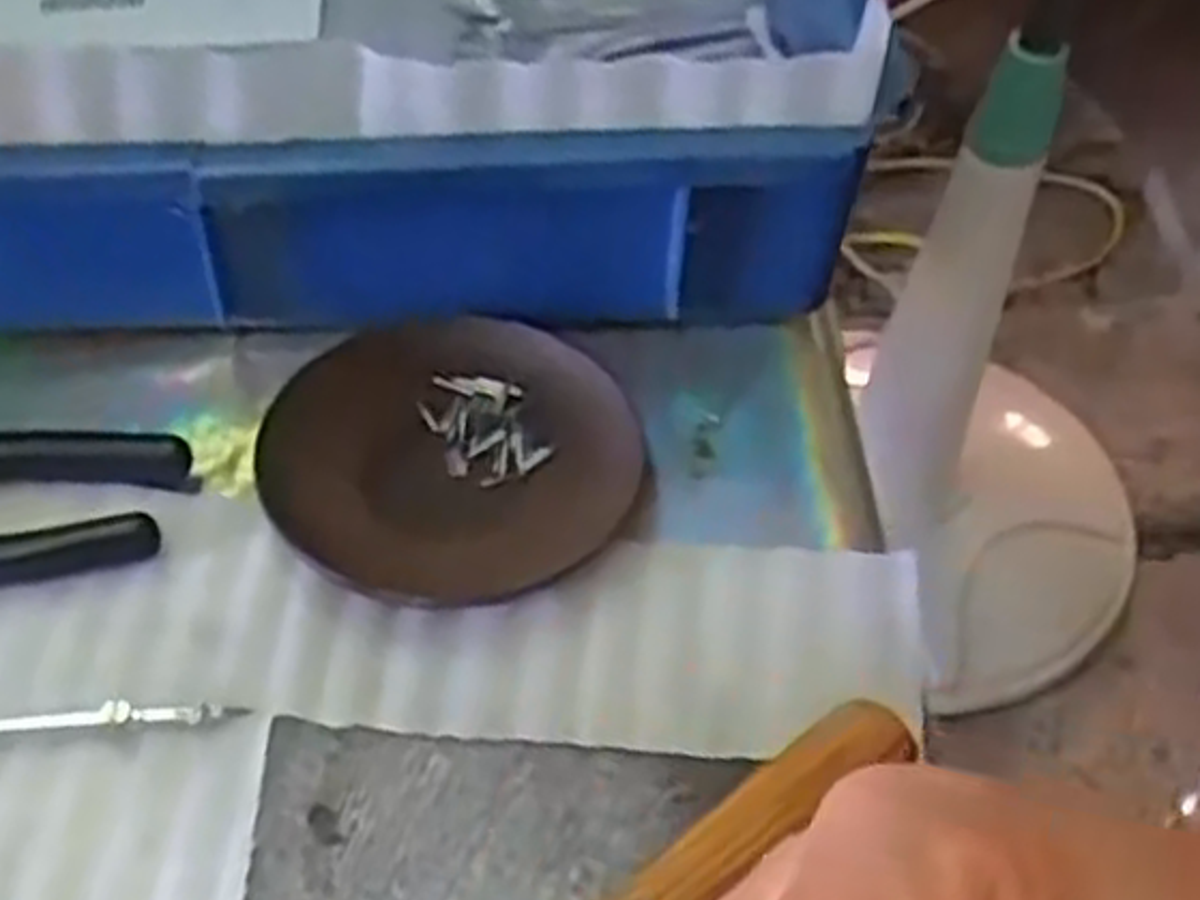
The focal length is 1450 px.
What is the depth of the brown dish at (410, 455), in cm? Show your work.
Edges: (255, 460), (646, 460)
Physical size ≈ 12.1 cm
Size in the image = 646 − 255 = 391 px
Distance = focal length × physical size / size in the image = 1450 × 12.1 / 391 = 44.9 cm
